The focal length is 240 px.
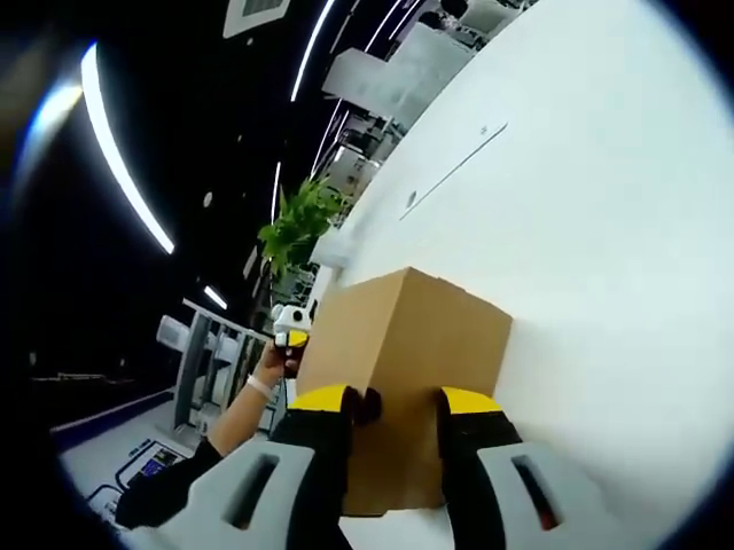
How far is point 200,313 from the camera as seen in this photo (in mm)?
1917

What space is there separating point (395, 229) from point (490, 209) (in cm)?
29.0

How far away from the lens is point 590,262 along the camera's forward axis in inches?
4.40

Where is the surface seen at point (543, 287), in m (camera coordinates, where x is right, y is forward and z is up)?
(0.111, 0.143, -0.005)

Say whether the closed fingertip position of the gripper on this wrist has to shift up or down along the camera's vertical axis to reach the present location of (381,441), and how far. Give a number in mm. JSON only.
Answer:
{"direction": "down", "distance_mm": 25}

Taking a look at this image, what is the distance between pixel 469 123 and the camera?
35.5 cm

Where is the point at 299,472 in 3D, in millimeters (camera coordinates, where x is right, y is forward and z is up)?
(-24, 49, -55)

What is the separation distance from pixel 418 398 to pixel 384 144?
5.494 metres

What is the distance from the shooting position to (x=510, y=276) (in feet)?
0.577

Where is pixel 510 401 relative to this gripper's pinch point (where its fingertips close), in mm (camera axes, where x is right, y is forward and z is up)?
(72, 2, -25)

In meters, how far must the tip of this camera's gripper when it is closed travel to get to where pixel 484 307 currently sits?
0.063

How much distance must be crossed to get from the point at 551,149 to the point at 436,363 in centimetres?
21.9

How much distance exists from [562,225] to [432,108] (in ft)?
2.527

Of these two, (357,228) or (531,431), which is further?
(357,228)

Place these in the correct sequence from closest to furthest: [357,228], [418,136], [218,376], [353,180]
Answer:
[418,136] < [357,228] < [218,376] < [353,180]

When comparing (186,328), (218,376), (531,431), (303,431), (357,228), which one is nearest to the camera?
(303,431)

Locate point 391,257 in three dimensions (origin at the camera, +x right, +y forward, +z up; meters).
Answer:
(0.012, 0.453, 0.043)

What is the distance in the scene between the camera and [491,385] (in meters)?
0.136

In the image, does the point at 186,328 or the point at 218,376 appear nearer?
the point at 186,328

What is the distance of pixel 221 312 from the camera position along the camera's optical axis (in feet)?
12.241

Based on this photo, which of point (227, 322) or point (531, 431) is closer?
point (531, 431)

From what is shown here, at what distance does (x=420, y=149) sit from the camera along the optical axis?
58.1cm

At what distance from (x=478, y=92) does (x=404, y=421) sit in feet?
1.870

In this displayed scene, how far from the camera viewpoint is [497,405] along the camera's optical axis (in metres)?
0.087

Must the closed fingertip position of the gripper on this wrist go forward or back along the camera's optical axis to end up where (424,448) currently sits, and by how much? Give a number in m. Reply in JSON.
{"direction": "back", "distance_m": 0.019}

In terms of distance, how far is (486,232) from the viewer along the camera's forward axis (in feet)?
0.739
